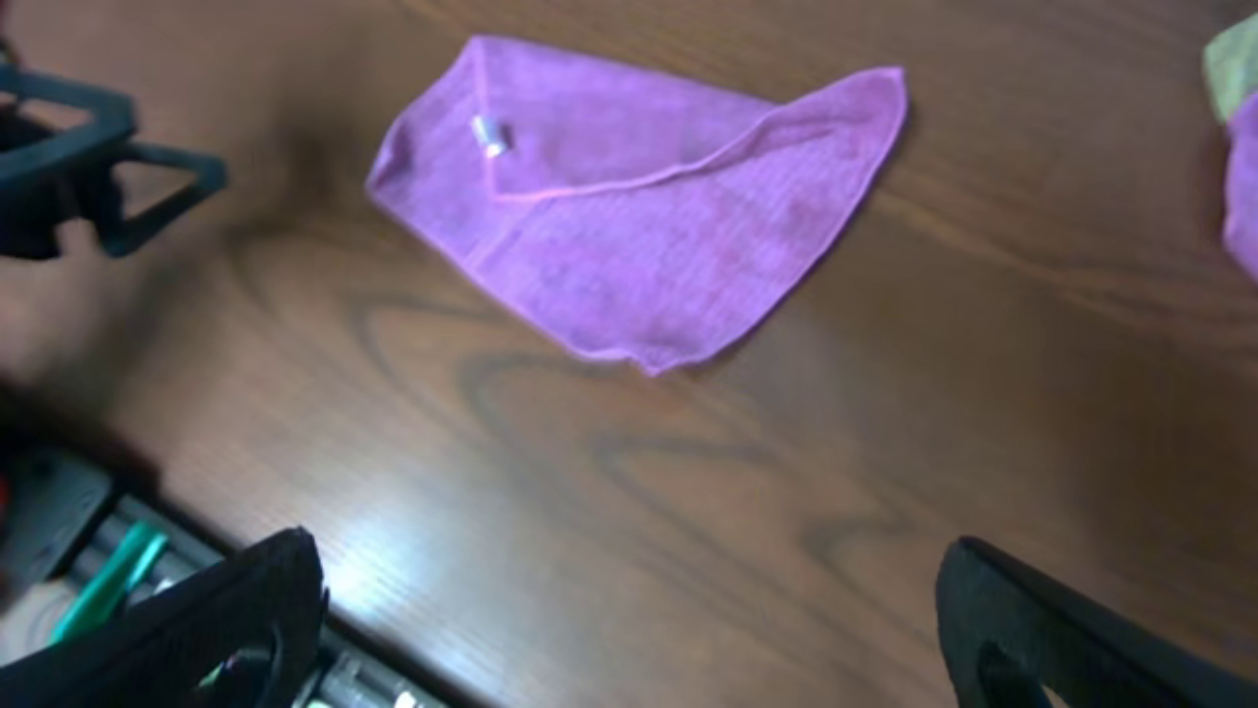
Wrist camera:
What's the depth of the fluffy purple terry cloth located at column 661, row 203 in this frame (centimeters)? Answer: That's 43.6 cm.
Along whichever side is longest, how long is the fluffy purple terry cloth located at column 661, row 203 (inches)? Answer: Estimated 13.0 in.
